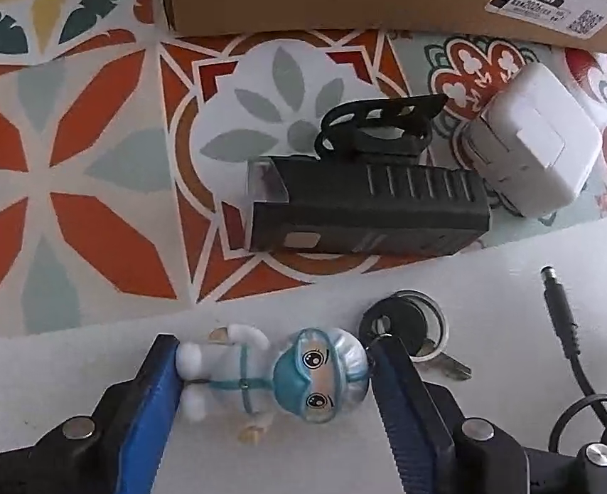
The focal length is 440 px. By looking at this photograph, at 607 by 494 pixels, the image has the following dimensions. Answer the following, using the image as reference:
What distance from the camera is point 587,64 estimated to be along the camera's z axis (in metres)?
0.183

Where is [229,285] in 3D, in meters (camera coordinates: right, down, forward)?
(-0.022, 0.012, 0.132)

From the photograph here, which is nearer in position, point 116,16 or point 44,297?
point 44,297

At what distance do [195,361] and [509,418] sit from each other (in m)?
0.112

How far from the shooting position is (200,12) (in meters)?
0.127

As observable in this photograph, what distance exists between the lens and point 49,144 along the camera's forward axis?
0.130 m

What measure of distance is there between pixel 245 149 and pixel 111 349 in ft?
0.254

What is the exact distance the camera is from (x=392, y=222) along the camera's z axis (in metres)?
0.116

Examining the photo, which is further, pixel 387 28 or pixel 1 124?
pixel 387 28

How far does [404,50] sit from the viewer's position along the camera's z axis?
16.1 cm

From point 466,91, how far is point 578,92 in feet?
0.238

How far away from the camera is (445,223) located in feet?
0.388

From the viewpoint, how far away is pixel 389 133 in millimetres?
142

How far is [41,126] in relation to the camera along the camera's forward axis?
0.130 meters

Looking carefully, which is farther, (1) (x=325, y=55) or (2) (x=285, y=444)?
(1) (x=325, y=55)

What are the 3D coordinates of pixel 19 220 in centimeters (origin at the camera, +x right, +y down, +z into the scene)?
(-9.4, -0.8, 12.3)

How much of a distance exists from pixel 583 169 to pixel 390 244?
0.079 m

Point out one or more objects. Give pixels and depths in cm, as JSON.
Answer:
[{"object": "small medic figurine keychain", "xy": [276, 379], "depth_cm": 10.5}, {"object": "black bike light", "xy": [364, 193], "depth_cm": 11.5}]
